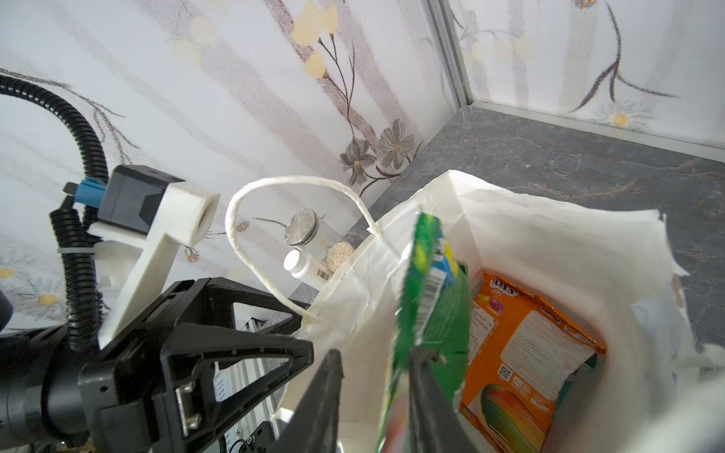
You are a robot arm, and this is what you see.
Operator: 6 in of clearance, enough for the small jar @ (310, 234)?
Robot: Yes
Operator: Before I go further, how long is the small jar @ (310, 234) in inches? Round it. Number only.
Robot: 3
Operator: What's the as-the-crow-flies distance from the orange snack packet @ (527, 345) to the small jar @ (310, 234) in inches? Round it. Number only.
Robot: 13
Operator: How far away from the viewer does the bag sit in inches? Round it. Number only.
Robot: 7
